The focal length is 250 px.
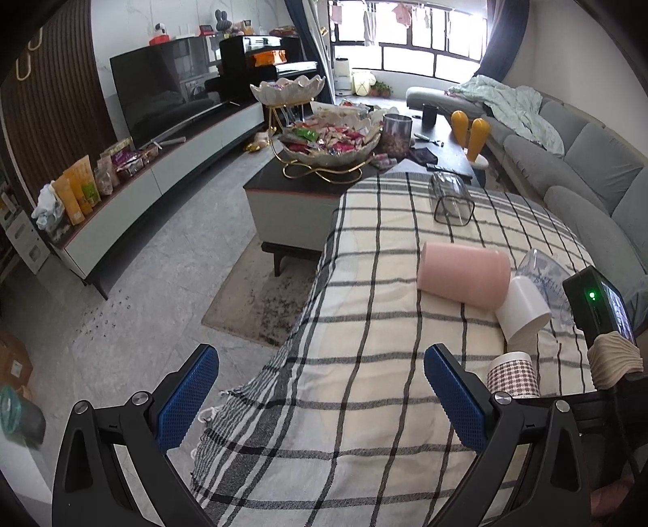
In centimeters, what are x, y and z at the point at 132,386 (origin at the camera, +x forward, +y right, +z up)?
(64.6, -69.0, -40.6)

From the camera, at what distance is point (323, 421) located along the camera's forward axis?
201 mm

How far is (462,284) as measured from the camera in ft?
0.793

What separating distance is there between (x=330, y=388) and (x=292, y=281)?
0.716 meters

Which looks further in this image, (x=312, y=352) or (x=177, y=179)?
(x=177, y=179)

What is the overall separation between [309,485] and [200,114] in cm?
223.1

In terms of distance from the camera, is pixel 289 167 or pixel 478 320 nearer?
pixel 478 320

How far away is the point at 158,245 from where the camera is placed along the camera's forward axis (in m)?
1.154

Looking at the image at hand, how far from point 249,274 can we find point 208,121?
1367 mm

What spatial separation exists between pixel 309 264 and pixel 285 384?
30.28 inches

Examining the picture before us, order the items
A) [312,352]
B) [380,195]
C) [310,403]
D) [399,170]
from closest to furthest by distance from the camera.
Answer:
[310,403] → [312,352] → [380,195] → [399,170]

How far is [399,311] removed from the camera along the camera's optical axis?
274 mm

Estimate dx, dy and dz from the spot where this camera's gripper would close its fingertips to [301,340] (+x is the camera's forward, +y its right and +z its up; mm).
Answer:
(123, -20, -33)

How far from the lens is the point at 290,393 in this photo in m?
0.209

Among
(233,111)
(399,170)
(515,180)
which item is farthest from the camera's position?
(233,111)

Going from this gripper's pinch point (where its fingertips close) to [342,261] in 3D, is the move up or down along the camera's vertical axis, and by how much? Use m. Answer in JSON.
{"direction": "up", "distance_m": 0.054}

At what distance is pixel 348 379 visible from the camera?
22.9cm

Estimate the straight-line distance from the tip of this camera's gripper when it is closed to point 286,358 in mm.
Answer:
128

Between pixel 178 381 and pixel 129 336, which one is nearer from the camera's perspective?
pixel 178 381

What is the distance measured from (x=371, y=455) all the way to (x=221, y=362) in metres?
0.678

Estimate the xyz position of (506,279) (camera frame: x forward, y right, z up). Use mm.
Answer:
(216, 202, -4)

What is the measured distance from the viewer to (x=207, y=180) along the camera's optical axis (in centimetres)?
157.1

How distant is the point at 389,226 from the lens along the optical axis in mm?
369

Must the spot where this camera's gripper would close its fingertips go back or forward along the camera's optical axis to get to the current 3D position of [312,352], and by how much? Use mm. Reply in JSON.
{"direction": "forward", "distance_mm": 118}

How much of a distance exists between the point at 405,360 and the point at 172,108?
207.8 centimetres

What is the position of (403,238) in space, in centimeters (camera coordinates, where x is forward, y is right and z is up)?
(35.1, 12.3, 5.5)

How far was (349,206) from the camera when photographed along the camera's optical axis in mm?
406
